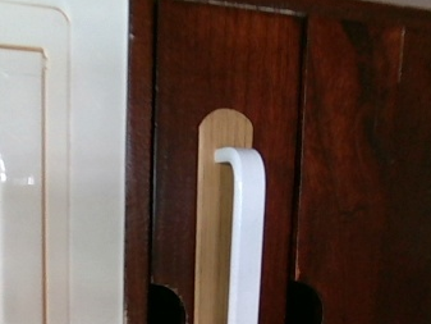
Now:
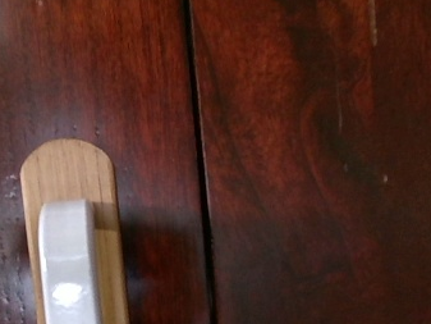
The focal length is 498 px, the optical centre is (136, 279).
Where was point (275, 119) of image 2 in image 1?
[343, 117]
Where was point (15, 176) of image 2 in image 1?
[195, 127]
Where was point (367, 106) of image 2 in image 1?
[390, 118]
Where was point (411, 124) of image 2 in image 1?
[409, 132]
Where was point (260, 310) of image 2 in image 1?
[319, 228]
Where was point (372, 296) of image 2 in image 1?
[377, 227]
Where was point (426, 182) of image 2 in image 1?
[412, 166]
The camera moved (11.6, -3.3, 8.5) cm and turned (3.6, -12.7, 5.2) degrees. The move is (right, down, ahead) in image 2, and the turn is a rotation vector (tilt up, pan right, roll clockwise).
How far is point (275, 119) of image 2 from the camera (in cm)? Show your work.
Match in image 1: (343, 117)
Lens distortion: small
With the camera's turn undone = (343, 117) rotated by (-3.6, 12.7, -5.2) degrees = (465, 108)
Shift in x = 465 - 275 = 190 px
Pixels from centre = 465 - 136 = 329 px
Depth = (focal length * move right - pixels from centre * move ahead) / shift = (498 * 11.6 - 329 * 8.5) / 190 = (5776.8 - 2796.5) / 190 = 2980.3 / 190 = 15.7 cm
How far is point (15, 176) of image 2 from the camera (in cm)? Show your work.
Match in image 1: (195, 127)
Lens distortion: small
With the camera's turn undone = (195, 127) rotated by (-3.6, 12.7, -5.2) degrees = (296, 144)
Shift in x = 296 - 15 = 281 px
Pixels from centre = 296 - 136 = 160 px
Depth = (focal length * move right - pixels from centre * move ahead) / shift = (498 * 11.6 - 160 * 8.5) / 281 = (5776.8 - 1360) / 281 = 4416.8 / 281 = 15.7 cm
